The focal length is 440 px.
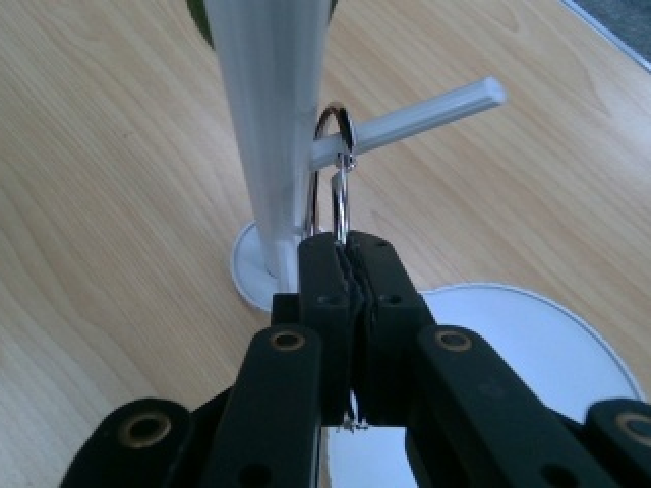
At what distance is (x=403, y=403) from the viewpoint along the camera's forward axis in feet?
0.272

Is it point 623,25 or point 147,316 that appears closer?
point 147,316

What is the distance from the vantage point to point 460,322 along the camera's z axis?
24.4 centimetres

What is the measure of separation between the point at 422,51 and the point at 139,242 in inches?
8.74

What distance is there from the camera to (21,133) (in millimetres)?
268

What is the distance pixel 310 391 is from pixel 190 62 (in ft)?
0.924

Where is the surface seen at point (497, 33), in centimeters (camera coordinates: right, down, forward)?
(11.8, -14.5, 30.8)

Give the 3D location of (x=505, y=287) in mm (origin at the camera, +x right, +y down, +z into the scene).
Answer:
(99, 24, 249)

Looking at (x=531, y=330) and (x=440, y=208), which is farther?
(x=440, y=208)

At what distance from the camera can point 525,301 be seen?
0.249 meters

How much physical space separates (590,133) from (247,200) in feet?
0.737

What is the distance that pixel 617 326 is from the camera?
0.260m

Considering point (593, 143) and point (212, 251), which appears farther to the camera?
point (593, 143)

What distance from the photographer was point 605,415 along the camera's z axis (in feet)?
0.196

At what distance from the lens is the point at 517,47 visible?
0.306 meters

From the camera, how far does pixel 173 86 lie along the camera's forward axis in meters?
0.283

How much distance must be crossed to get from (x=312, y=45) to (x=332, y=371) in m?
0.058

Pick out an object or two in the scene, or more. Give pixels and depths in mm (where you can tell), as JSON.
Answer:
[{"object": "key ring", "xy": [332, 173]}, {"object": "post", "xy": [275, 123], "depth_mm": 94}]
